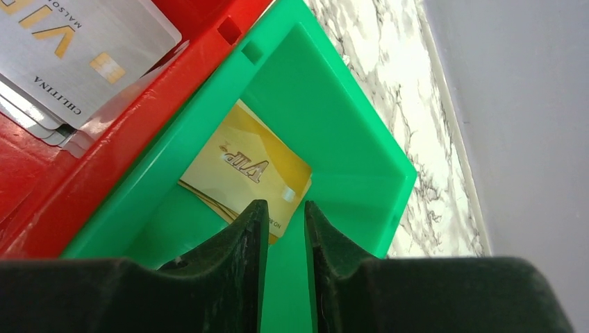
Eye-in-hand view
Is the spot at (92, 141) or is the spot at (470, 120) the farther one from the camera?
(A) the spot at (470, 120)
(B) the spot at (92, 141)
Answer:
A
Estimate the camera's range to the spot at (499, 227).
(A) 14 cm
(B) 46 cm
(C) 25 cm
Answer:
B
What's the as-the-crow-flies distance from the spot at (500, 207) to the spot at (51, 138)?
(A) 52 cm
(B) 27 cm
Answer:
A
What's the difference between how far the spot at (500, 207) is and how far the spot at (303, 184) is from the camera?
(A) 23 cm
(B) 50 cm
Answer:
A
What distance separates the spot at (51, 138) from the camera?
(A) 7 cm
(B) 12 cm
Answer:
B
